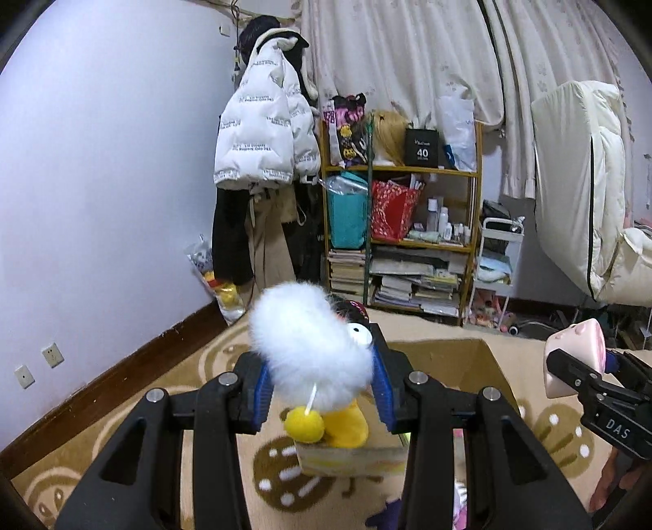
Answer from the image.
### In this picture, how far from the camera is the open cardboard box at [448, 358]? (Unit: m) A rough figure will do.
It's about 0.31 meters away.

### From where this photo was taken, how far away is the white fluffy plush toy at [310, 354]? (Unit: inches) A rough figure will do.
Depth: 3 inches.

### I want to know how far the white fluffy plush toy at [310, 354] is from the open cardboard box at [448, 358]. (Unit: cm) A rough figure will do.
30 centimeters or so.

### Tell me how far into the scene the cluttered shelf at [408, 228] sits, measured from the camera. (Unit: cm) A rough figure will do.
Its depth is about 107 centimeters.

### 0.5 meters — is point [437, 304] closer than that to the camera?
no

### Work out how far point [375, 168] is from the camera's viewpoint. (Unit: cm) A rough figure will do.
Maybe 99 centimeters.

